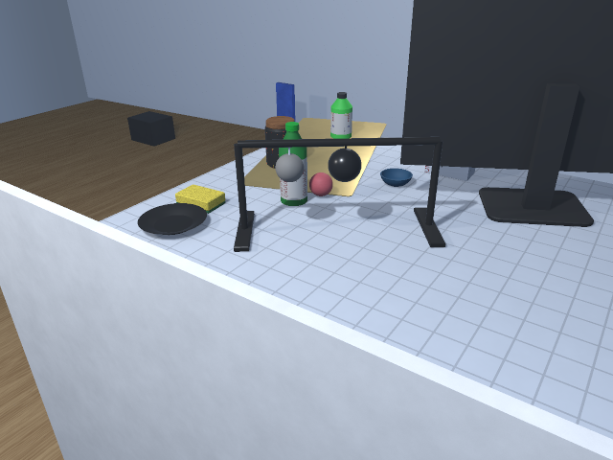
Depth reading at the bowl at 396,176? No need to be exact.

130 centimetres

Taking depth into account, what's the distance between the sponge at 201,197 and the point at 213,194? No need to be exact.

3 centimetres

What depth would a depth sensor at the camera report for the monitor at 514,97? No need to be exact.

105 centimetres

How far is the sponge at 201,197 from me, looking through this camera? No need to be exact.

116 centimetres

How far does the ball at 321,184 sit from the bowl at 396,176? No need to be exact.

23 centimetres

